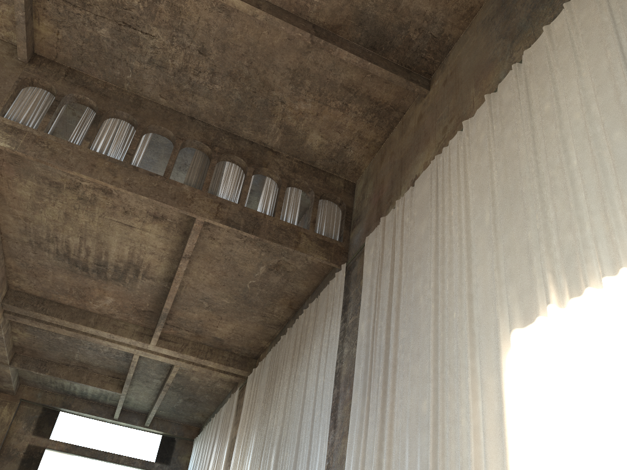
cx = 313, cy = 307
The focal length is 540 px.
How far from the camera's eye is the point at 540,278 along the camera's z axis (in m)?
5.86

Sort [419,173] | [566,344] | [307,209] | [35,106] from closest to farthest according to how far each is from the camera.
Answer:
[566,344]
[419,173]
[35,106]
[307,209]

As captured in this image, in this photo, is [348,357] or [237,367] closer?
[348,357]

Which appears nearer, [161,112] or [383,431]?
[383,431]

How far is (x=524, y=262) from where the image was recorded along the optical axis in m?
6.19

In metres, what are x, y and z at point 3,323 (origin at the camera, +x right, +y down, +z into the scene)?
(-10.32, 0.52, 17.94)

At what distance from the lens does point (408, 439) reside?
7.33 m

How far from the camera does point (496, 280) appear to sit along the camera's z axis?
654 centimetres

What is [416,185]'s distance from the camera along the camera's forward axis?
32.2ft

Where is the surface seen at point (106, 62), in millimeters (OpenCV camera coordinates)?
(-4578, -5430, 11920)

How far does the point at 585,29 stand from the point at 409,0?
454 cm

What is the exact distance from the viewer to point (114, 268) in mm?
14947

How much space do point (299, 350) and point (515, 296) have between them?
8107 millimetres

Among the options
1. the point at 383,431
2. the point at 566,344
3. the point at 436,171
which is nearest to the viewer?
the point at 566,344

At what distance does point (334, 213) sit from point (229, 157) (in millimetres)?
2931

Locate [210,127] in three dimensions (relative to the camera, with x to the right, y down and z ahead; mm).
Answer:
(-2476, -4351, 12991)

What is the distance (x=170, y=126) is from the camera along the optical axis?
12513mm

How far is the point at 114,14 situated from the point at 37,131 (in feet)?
9.33

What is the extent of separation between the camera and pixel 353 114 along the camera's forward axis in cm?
1230

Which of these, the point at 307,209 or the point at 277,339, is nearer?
the point at 277,339

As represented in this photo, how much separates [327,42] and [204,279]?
7.01 metres

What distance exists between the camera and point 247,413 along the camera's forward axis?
1693 cm

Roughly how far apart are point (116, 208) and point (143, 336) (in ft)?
19.7
